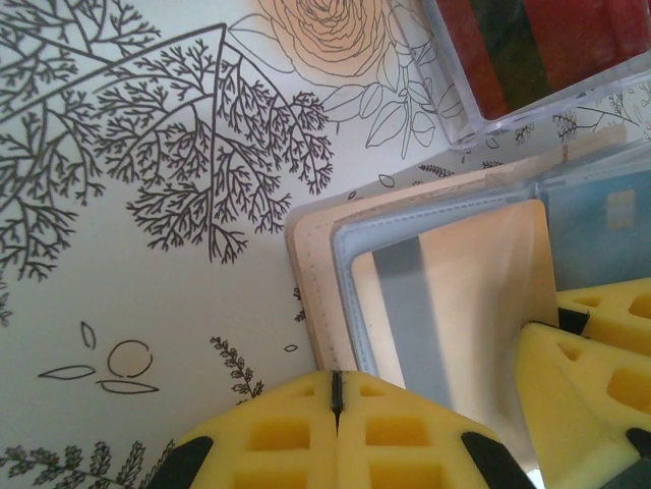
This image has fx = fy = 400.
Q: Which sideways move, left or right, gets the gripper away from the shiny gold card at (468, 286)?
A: left
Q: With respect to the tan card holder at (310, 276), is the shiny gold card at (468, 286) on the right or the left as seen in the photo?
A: right
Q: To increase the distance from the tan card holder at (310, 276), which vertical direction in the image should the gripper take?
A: down
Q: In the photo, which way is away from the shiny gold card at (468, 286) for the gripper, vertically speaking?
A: down
